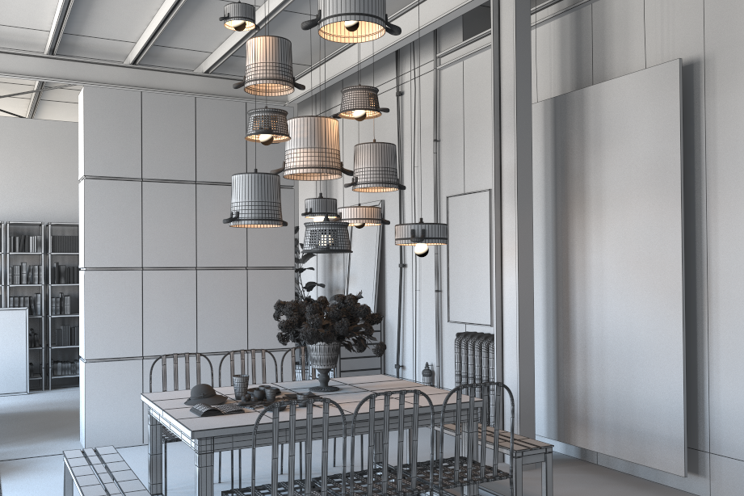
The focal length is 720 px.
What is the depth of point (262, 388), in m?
4.514
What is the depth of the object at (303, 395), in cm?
444.5
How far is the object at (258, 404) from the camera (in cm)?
420.8
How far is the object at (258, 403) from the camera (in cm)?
411.5
